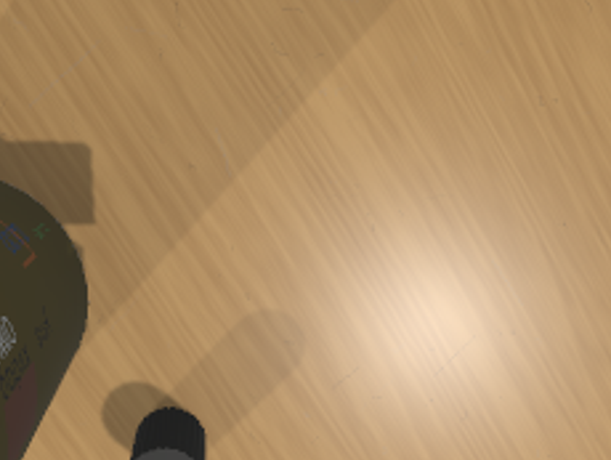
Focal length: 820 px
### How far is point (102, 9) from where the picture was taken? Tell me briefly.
Its depth is about 20.1 cm.

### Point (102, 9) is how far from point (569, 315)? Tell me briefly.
The distance is about 14.5 cm.

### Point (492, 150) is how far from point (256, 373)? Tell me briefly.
Estimated: 8.4 cm.

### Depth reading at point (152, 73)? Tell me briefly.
Approximately 20.5 cm.

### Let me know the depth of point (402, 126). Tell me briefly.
Maybe 21.4 cm.

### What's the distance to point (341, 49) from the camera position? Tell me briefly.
Depth: 20.9 cm.

